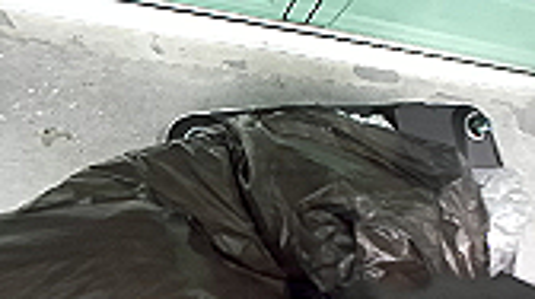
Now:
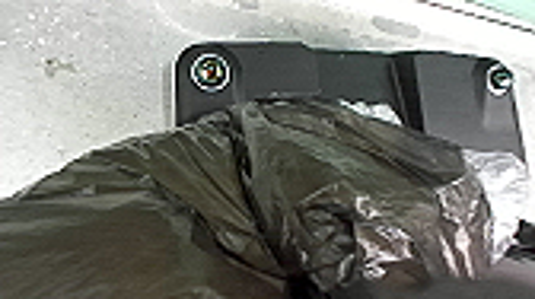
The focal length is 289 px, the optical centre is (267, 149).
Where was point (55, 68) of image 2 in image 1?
[52, 137]
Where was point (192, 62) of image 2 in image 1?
[185, 130]
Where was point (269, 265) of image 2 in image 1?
moved
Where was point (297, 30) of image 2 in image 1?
[284, 83]
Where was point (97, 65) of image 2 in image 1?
[93, 131]
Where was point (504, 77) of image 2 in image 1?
[482, 124]
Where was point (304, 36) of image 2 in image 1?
[290, 90]
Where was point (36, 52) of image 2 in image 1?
[34, 124]
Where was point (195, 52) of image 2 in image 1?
[186, 123]
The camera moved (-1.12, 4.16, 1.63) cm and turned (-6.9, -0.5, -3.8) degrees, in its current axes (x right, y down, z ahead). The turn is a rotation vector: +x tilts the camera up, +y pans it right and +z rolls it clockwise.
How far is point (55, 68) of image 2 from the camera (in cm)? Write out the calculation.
In image 1: (52, 137)
Lens distortion: small
Corrected for the turn = (52, 137) rotated by (6.9, 0.5, 3.8) degrees = (55, 88)
Disparity in y = 88 - 68 = 20 px
Pixels from centre = 88 - 149 = -61 px
Depth = (focal length * move down - pixels from centre * move ahead) / disparity = (289 * 4.16 - (-61) * 1.63) / 20 = (1202.24 - (-99.43)) / 20 = 1301.67 / 20 = 65.1 cm
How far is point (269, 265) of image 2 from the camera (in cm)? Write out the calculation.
In image 1: it moved, so can't triangulate
Depth by eye ≈ 11.7 cm
